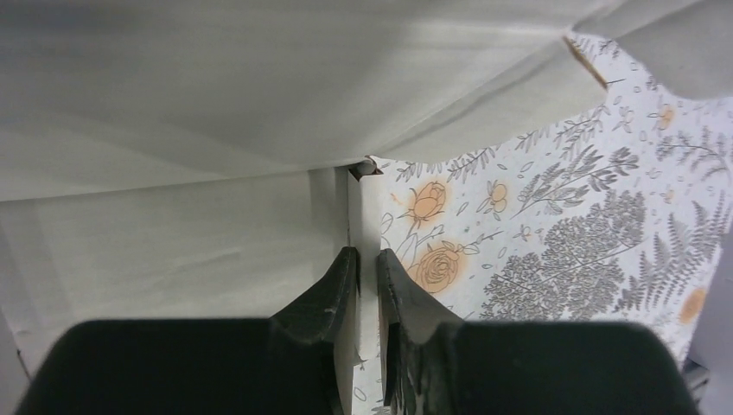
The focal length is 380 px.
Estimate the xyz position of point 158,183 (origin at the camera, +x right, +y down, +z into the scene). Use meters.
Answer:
(-0.071, -0.009, 0.125)

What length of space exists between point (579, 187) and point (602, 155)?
0.081 feet

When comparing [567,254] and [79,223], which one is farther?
[567,254]

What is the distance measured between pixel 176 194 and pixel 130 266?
0.099 ft

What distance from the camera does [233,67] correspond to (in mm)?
124

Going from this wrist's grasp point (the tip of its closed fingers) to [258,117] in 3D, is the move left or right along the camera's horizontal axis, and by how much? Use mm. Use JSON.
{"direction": "left", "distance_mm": 39}

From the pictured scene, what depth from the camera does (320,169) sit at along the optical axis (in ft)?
0.484

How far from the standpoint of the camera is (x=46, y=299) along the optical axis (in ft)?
0.401

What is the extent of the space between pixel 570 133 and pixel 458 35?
0.101 m

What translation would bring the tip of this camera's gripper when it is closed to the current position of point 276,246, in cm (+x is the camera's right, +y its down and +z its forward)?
(-3.7, -0.4, 0.1)

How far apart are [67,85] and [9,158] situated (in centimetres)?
2.7

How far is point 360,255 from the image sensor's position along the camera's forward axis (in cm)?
15.0

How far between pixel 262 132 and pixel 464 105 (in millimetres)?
87

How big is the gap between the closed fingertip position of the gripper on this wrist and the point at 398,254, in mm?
35

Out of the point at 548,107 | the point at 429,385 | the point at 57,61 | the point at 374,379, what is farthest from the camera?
the point at 374,379

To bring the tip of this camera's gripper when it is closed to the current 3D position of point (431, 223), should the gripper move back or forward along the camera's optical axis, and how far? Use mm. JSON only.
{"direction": "forward", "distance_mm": 35}

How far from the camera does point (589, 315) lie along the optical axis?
11.03 inches

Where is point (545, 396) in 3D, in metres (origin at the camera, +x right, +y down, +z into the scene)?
(0.014, 0.015, 0.029)

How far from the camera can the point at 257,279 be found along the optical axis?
0.496 feet

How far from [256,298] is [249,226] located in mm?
32

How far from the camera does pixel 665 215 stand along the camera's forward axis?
0.932ft

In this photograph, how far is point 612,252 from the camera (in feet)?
0.877

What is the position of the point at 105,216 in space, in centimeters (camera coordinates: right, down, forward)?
(-8.7, 0.2, 12.2)

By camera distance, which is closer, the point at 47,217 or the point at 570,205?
the point at 47,217

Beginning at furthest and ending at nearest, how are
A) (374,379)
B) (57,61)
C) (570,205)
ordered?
(570,205) > (374,379) > (57,61)

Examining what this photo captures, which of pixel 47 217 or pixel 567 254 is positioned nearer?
pixel 47 217

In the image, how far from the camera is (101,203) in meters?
0.120
